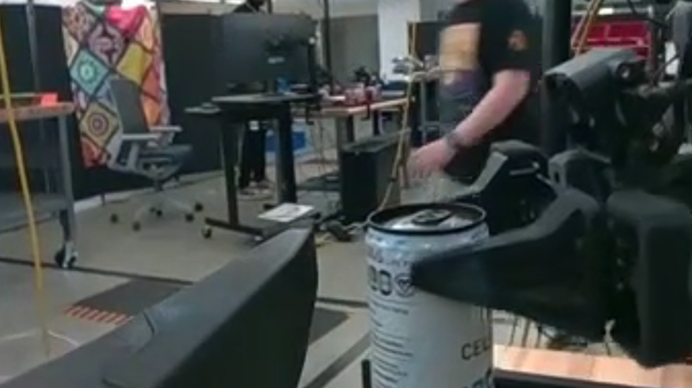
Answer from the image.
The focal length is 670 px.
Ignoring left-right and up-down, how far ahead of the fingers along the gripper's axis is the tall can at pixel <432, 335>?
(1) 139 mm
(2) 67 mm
1
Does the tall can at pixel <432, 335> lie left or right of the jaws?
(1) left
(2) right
1
